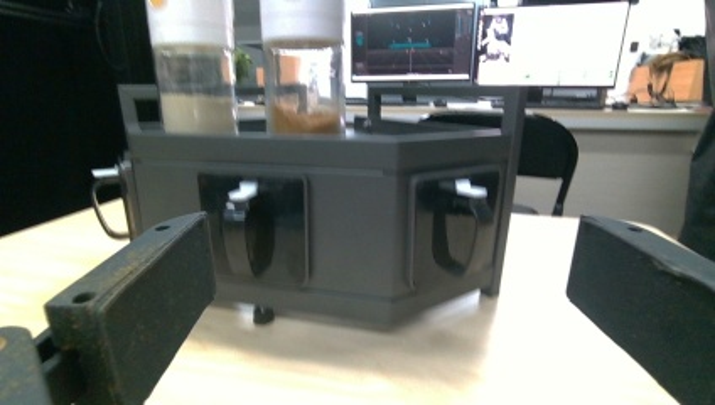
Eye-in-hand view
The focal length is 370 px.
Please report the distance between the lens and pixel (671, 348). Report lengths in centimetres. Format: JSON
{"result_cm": 7}
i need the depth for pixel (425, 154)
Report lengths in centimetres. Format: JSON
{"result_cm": 19}
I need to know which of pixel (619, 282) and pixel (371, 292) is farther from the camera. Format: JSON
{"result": "pixel (371, 292)"}
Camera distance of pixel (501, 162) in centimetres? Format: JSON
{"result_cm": 22}
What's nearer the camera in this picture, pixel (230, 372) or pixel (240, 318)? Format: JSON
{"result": "pixel (230, 372)"}
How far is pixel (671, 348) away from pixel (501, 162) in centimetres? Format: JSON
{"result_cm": 16}
